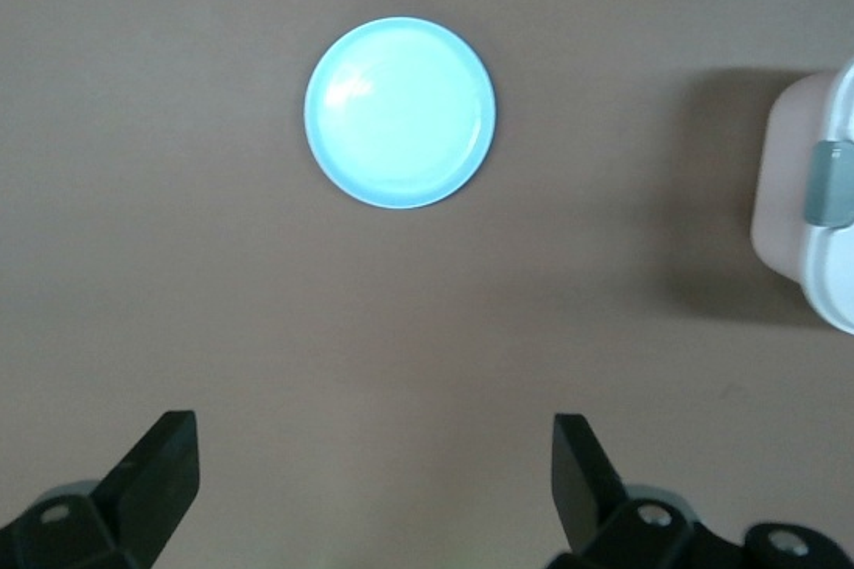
Input: What does the light blue plate measure across? Tell me briefly.
Output: The light blue plate measures 7.4 inches across.
Input: Tell me how far into the scene the light blue plate sits, measured from the camera. Tell me briefly.
Output: The light blue plate appears at a camera distance of 23.7 inches.
